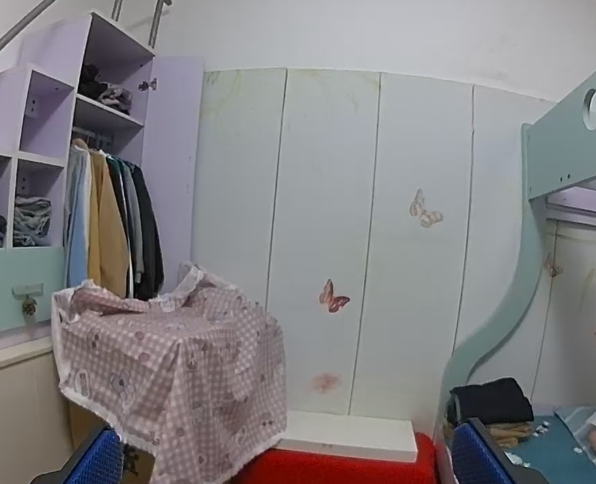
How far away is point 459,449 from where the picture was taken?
10.0 centimetres

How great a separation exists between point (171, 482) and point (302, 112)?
149.5cm

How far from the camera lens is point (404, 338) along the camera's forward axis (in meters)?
1.67

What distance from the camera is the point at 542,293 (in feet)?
5.10

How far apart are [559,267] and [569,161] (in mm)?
584

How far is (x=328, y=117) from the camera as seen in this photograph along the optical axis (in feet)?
5.77

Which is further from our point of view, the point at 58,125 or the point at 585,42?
the point at 585,42

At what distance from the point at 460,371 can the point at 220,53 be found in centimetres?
178.7

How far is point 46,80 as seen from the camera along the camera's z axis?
1.19 metres

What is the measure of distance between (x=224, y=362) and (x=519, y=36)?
1.90m

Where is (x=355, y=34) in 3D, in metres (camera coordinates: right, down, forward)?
(0.264, -0.961, 1.765)

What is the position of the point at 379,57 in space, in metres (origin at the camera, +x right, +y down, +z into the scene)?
(0.360, -0.836, 1.741)

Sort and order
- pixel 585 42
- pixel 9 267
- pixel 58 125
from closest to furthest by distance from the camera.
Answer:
pixel 9 267 → pixel 58 125 → pixel 585 42

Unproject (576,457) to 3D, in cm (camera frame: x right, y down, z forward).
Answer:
(103.0, 72.2, 113.6)

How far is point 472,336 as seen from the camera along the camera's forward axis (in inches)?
62.89

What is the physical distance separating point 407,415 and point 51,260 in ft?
4.99

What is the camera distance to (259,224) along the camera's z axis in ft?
5.88

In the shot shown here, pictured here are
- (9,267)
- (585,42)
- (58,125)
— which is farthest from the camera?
(585,42)

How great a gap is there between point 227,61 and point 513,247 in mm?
1511

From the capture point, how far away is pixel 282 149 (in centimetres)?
178.9

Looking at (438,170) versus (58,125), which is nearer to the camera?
(58,125)

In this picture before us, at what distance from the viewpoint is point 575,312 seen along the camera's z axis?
1518 millimetres

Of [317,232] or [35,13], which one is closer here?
[35,13]
